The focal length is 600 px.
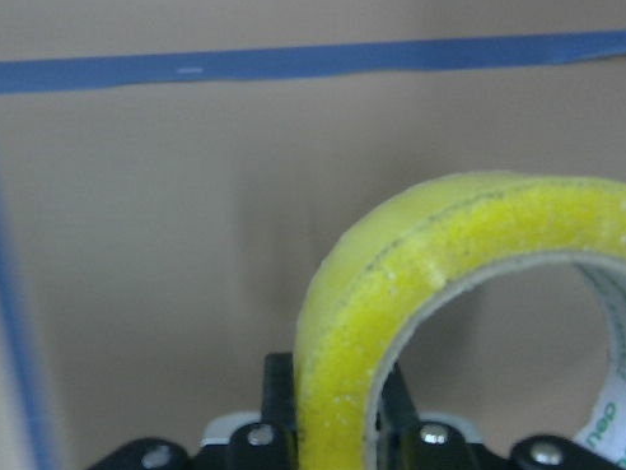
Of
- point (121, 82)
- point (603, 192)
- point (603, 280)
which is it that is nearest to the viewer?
point (603, 192)

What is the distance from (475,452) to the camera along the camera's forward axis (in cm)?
10.9

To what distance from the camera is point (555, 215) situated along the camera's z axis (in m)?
0.116

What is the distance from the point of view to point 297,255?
7.78 inches

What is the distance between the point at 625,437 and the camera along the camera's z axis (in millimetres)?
164

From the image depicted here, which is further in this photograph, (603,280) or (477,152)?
(477,152)

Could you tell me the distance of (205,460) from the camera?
106mm

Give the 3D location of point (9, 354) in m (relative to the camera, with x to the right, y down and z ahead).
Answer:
(-0.102, 0.040, 0.196)

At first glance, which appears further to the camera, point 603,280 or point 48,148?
point 48,148

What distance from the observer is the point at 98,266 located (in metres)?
0.193

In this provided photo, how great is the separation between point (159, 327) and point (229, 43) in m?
0.095

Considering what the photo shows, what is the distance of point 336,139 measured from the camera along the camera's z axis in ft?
0.631

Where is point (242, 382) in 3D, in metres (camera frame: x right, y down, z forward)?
(-0.024, 0.051, 0.204)

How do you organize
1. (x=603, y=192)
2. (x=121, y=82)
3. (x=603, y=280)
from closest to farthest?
(x=603, y=192)
(x=603, y=280)
(x=121, y=82)

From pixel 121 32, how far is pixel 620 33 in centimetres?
15.6

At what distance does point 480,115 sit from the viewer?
195 mm

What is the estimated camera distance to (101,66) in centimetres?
18.2

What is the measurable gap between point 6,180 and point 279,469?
0.139m

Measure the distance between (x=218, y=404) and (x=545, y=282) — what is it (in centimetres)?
12.0

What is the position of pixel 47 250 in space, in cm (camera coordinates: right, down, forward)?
(-8.7, 0.5, 19.1)

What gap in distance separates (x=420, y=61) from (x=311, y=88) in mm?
35

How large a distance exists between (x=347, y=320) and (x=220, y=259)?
8.6 centimetres

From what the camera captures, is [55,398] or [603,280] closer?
[603,280]
